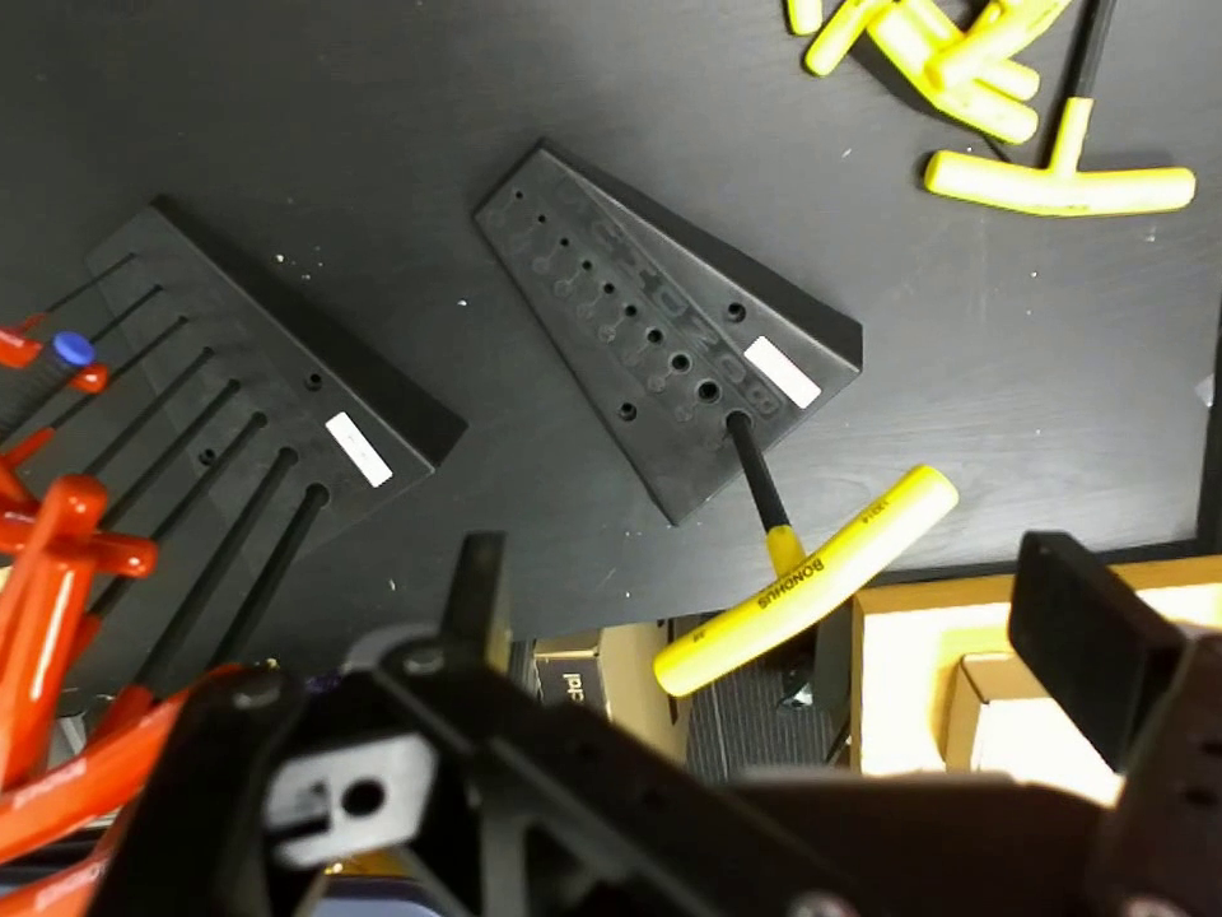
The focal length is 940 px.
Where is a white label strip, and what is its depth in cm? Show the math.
Location: (783, 372)
Edges: (751, 344), (813, 401)
Size in pixels = sqrt((813 - 751)**2 + (401 - 344)**2) = 84 px
Real size ~ 4.4 cm
Depth = focal length * real size / size in pixels = 940 * 4.4 / 84 = 49.2 cm
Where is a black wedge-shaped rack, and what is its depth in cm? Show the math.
Location: (639, 369)
Edges: (538, 145), (779, 441)
Size in pixels = sqrt((779 - 538)**2 + (441 - 145)**2) = 382 px
Real size ~ 19.3 cm
Depth = focal length * real size / size in pixels = 940 * 19.3 / 382 = 47.5 cm
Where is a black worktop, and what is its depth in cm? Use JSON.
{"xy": [397, 115], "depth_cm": 46.1}
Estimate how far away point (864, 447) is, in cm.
54.3
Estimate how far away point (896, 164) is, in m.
0.47
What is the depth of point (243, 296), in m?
0.47
